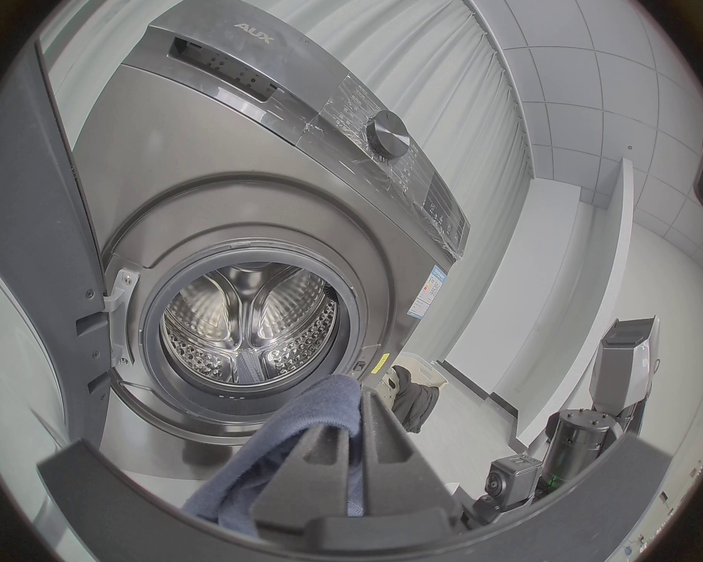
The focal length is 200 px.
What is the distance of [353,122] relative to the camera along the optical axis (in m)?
0.184

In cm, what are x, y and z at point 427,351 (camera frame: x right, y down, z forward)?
(77.6, 71.5, 188.3)

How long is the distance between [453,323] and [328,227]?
2073 millimetres

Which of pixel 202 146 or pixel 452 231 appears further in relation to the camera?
pixel 452 231

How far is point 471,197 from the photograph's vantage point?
1296mm

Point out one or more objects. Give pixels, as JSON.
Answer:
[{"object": "blue cloth", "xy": [305, 426]}]

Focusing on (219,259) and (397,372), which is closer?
(219,259)

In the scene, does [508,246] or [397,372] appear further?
[508,246]

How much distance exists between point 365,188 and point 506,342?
246.7 centimetres

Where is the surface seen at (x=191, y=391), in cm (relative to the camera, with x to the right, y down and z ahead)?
(-26.4, 18.2, 24.3)

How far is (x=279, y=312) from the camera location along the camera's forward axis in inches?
22.62

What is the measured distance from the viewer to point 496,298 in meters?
2.018

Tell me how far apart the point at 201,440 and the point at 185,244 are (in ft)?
1.165

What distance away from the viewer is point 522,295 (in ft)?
5.988

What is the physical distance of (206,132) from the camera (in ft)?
0.418

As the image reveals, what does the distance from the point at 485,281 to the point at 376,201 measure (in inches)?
90.74

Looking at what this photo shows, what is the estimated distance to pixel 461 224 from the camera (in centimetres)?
37.2

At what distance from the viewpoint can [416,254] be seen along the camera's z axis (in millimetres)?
326
